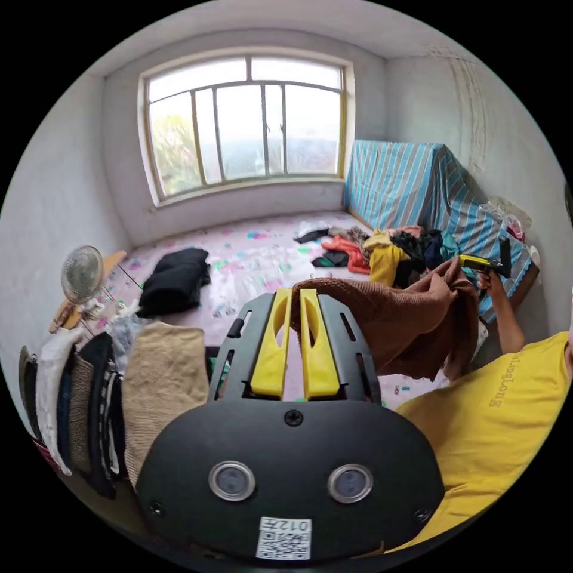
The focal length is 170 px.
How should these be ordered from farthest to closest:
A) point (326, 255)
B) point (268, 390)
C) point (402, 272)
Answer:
1. point (326, 255)
2. point (402, 272)
3. point (268, 390)

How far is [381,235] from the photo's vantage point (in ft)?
3.701

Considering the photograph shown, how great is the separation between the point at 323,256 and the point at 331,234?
370mm

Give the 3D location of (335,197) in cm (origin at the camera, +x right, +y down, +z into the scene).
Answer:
(60.7, -124.2, 195.6)

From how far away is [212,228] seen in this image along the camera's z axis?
6.142 ft

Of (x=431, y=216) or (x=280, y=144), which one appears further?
(x=280, y=144)

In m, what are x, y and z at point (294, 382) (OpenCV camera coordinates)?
(0.023, 0.358, 0.608)

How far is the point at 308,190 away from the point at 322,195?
0.192 metres

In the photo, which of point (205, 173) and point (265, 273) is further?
point (205, 173)

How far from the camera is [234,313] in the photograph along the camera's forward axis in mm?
910

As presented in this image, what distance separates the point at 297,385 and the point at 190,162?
2520mm

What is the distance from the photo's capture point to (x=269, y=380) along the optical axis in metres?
0.065

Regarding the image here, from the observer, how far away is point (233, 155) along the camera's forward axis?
1.591 meters

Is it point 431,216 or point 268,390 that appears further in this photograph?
point 431,216

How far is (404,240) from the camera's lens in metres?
1.009

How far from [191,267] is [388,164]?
187.0 centimetres

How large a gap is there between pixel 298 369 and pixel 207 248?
1.418 meters

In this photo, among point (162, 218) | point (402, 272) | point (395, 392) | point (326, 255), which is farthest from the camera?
point (162, 218)

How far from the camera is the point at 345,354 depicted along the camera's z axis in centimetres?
7.4

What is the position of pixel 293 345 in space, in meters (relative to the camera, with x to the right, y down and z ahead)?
(0.023, 0.236, 0.718)

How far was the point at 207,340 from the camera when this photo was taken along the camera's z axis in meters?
0.780

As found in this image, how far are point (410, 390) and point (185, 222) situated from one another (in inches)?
101.11

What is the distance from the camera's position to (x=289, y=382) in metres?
0.607
